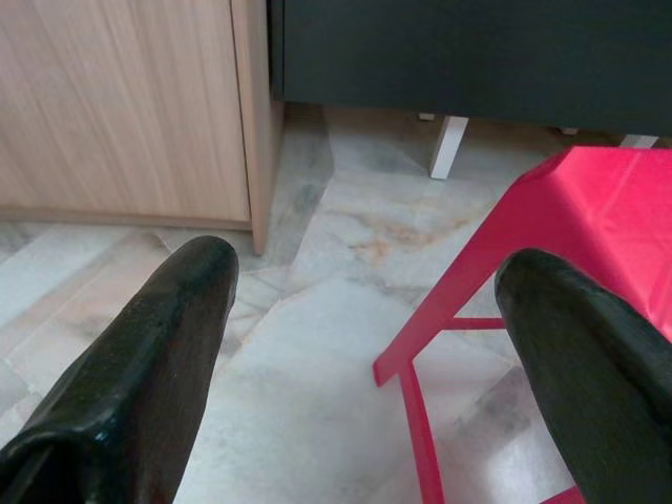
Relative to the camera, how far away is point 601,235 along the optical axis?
0.836 ft

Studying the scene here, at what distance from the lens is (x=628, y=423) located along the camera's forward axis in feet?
0.203

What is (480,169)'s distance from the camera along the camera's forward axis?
99.6 cm

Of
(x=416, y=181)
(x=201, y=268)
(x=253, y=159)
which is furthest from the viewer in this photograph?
(x=416, y=181)

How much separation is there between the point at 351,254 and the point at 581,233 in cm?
54.7

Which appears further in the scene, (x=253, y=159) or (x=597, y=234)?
(x=253, y=159)

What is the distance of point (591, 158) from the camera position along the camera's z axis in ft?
1.009

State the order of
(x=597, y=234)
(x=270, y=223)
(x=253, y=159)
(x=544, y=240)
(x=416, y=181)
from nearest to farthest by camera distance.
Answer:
(x=597, y=234)
(x=544, y=240)
(x=253, y=159)
(x=270, y=223)
(x=416, y=181)

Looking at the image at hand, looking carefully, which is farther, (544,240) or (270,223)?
(270,223)

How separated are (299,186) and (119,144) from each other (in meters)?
0.387

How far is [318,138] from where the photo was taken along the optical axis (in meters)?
1.008

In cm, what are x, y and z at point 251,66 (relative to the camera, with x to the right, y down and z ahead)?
(-10.4, -22.1, 50.4)

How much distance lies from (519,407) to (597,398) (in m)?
0.646

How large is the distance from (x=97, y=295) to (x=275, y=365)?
12.43 inches

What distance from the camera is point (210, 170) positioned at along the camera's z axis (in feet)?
2.013

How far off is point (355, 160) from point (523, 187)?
2.212 feet

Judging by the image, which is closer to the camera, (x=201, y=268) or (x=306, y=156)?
(x=201, y=268)

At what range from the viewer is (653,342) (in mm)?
63

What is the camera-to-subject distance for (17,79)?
0.503 meters

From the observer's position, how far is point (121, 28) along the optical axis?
0.458m

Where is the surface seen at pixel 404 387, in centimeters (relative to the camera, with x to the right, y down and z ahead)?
(8.4, 17.3, 53.7)

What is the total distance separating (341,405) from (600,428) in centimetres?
57.9

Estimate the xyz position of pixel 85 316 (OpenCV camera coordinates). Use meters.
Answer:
(-0.395, 0.101, 0.657)
